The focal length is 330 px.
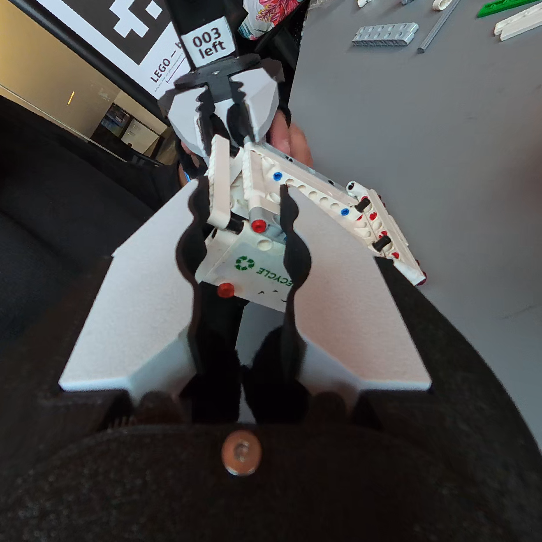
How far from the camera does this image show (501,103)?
0.176 m

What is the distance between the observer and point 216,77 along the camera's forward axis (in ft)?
0.754

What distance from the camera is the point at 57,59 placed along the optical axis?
1.580m

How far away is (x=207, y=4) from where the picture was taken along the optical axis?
0.220 meters

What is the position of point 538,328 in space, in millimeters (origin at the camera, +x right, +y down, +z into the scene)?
(97, 18, 134)

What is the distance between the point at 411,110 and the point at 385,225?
10.6cm

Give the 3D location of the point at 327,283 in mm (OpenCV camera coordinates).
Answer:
(14, 2, 88)

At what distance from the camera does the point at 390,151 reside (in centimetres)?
22.4

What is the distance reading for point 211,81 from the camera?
0.758 feet

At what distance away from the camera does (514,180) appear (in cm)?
15.8

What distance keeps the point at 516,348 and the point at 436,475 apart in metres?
0.107

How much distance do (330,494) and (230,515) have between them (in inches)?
0.54

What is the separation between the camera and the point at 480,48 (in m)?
0.201

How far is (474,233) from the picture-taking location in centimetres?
16.3

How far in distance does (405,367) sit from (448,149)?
0.167m

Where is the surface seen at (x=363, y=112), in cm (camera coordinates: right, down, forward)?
(7.6, -13.5, 26.3)
